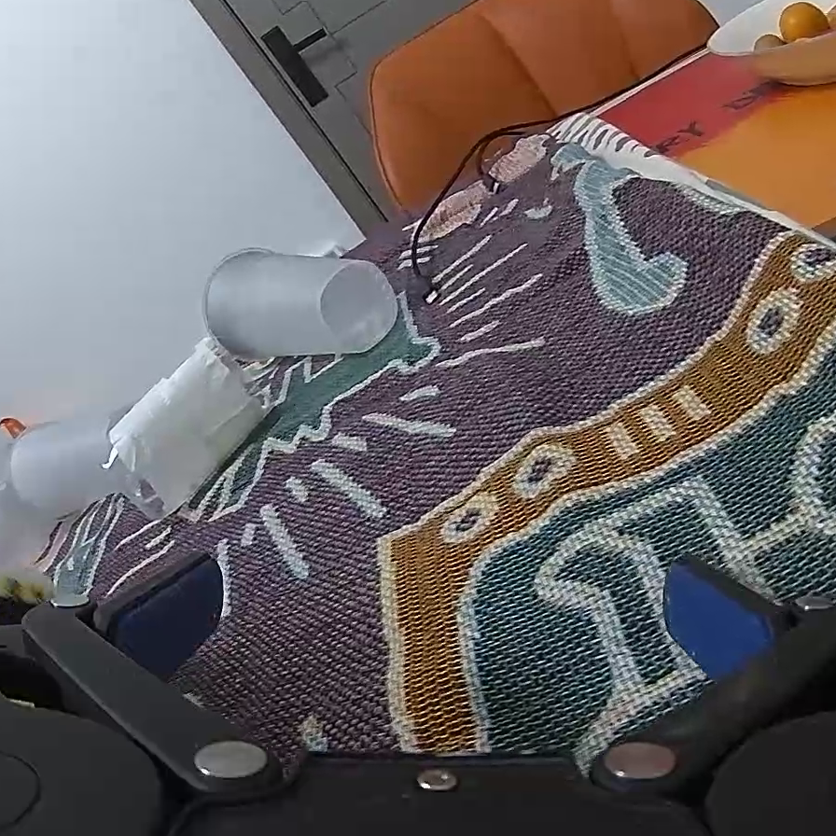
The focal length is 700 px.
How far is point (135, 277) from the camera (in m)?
1.74
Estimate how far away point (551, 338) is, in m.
0.28
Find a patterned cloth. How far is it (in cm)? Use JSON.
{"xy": [642, 372], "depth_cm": 22.4}
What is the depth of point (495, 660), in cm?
16.4
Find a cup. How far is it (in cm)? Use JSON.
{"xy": [269, 305], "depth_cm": 42.7}
